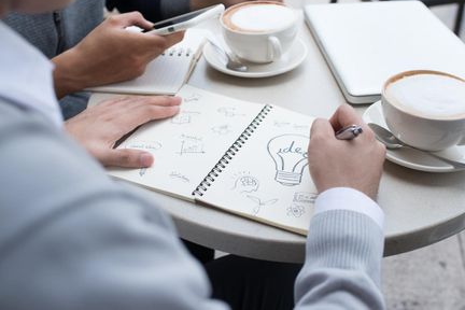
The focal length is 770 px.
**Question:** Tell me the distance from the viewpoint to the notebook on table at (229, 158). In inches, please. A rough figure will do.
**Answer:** 37

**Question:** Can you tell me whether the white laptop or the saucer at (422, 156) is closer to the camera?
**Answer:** saucer

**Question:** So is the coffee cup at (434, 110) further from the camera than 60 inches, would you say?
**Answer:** No

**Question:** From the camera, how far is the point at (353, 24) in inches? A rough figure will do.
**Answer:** 48

